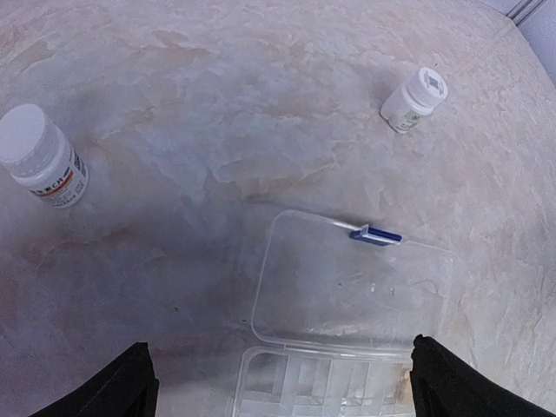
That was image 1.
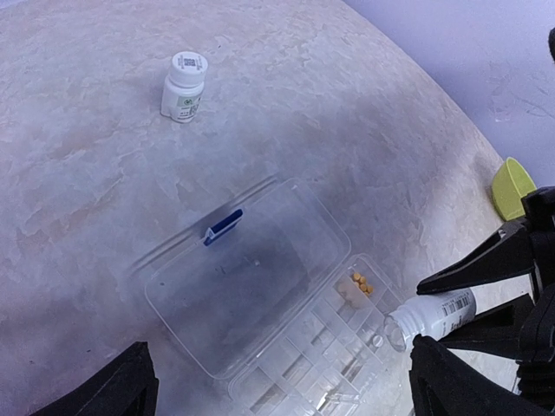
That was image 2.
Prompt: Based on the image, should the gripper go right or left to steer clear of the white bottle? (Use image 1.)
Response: Left

